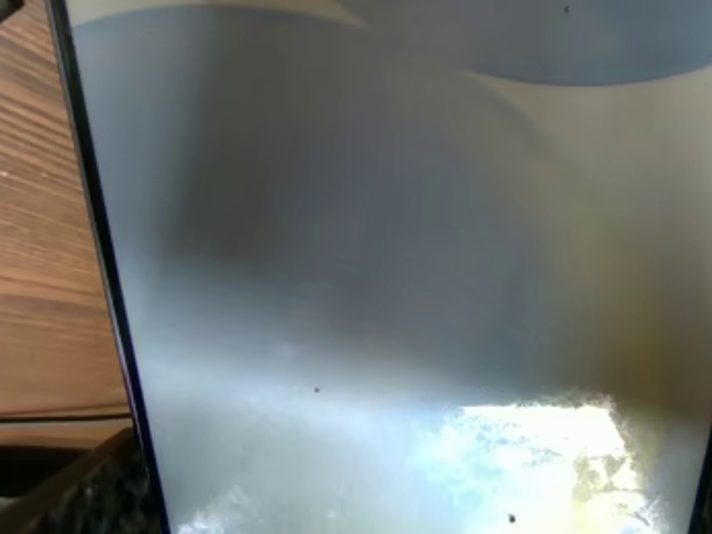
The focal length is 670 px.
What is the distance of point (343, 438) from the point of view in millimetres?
82

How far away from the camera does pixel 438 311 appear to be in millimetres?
73

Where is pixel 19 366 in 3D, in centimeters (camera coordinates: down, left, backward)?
(4.0, 13.7, -29.5)

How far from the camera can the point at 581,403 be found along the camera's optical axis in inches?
2.98

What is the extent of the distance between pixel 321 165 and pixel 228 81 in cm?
1.2

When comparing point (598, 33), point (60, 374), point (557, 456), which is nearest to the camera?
point (598, 33)

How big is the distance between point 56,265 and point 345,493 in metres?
0.166

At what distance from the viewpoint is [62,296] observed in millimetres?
241

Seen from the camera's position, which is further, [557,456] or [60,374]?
[60,374]

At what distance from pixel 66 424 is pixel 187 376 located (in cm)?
32.9

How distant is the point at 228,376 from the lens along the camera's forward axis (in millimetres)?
81

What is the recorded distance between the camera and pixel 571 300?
71 millimetres

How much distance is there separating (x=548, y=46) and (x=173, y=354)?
53 millimetres

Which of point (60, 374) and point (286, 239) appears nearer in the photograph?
point (286, 239)

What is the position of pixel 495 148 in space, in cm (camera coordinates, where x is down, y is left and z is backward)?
(-1.2, -1.4, -6.5)

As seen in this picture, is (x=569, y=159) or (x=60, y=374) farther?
(x=60, y=374)

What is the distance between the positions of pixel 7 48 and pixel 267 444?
0.103 metres

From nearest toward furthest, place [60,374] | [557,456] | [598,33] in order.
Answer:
[598,33] < [557,456] < [60,374]

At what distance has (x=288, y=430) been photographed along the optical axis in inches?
3.25

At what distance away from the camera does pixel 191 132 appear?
69 millimetres

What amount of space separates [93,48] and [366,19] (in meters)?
0.027

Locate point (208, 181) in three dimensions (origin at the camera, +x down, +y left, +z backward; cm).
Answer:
(-0.9, 1.5, -7.1)

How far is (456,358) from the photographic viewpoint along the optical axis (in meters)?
0.075
